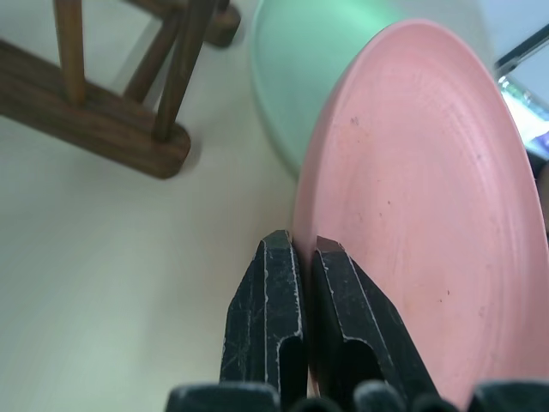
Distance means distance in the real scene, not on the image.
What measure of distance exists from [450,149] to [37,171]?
0.665 ft

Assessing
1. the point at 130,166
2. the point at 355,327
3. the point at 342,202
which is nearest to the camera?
the point at 355,327

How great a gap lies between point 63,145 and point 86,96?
0.025 metres

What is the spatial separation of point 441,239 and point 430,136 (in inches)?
2.04

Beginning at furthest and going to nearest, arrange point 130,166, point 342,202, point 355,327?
point 130,166 > point 342,202 > point 355,327

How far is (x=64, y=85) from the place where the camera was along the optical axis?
0.498 ft

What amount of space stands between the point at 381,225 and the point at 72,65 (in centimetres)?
13.9

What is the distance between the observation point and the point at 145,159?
6.35 inches

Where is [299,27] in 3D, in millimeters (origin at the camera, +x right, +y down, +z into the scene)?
(20, -122, 229)

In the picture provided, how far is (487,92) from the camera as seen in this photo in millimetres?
184

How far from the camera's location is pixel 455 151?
0.597 ft

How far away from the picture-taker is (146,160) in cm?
16.2

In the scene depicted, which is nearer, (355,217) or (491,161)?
(355,217)

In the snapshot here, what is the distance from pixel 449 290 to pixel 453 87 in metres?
0.103

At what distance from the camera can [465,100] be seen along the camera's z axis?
18.0 centimetres

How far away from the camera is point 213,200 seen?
0.600ft

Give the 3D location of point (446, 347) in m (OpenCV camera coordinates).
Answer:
(0.079, 0.063, 0.150)

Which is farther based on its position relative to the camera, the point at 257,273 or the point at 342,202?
the point at 342,202

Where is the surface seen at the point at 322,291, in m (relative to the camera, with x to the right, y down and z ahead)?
(0.011, 0.018, 0.070)

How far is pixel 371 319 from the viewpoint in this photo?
0.063 m

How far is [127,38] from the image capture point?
191 mm
